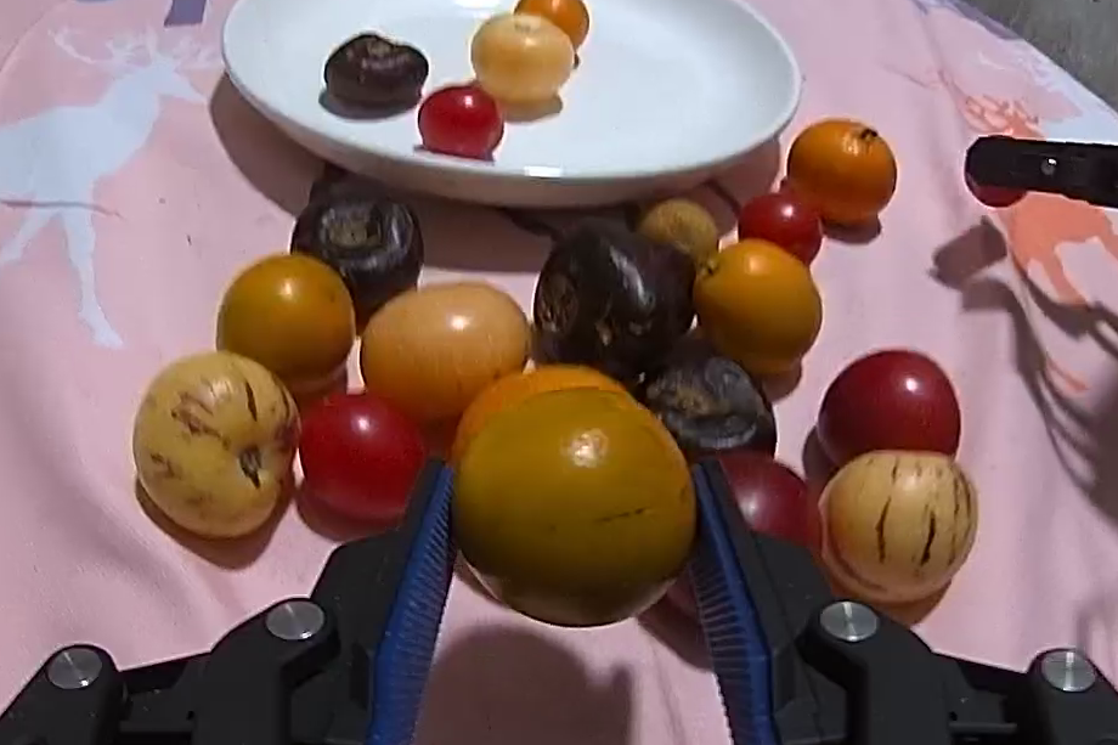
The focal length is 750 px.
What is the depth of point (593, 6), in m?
0.400
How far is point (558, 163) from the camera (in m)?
0.283
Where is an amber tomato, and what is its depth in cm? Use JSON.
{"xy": [575, 508], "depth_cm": 10.5}
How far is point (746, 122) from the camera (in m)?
0.306
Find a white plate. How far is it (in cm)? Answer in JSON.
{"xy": [739, 105], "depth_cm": 32.4}
